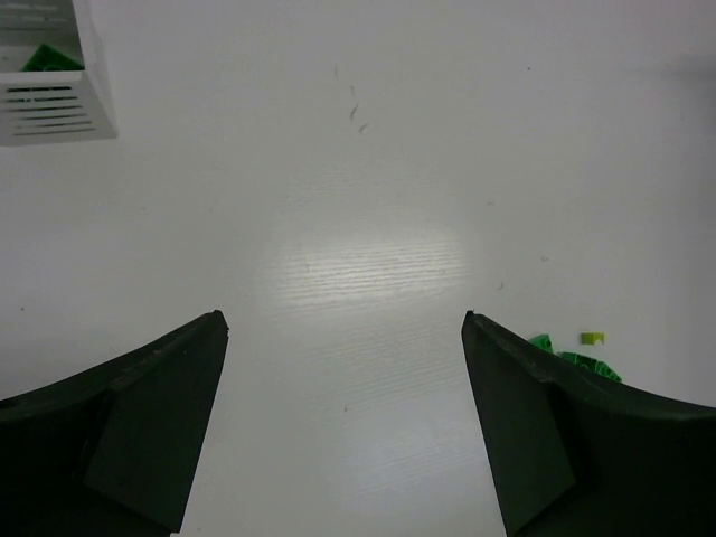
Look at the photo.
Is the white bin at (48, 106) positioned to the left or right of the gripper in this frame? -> left
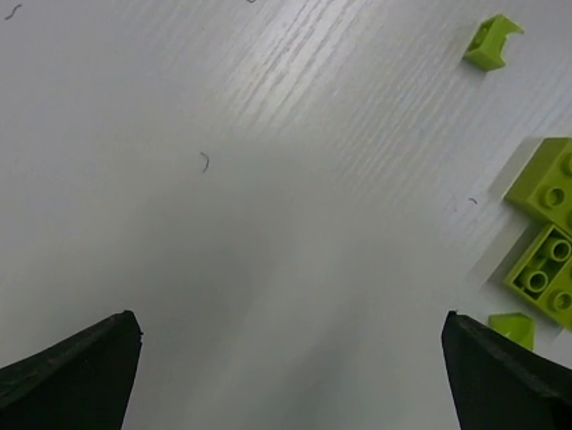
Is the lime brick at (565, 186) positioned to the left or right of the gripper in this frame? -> right
